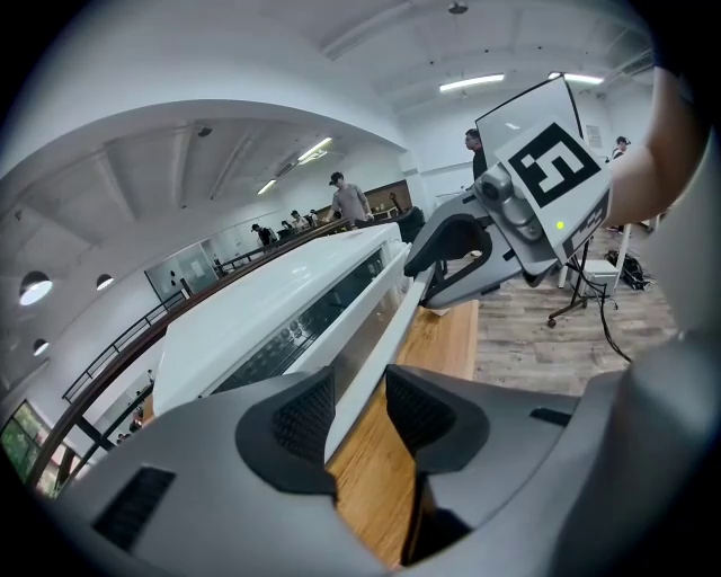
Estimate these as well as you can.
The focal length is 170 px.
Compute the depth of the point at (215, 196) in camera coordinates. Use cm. 387.6
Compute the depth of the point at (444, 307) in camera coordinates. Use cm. 15.2
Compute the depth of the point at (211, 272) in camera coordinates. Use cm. 423.7
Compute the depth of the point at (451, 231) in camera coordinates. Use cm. 16.3
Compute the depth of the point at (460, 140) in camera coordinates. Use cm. 298.8
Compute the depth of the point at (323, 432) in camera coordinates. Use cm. 7.3
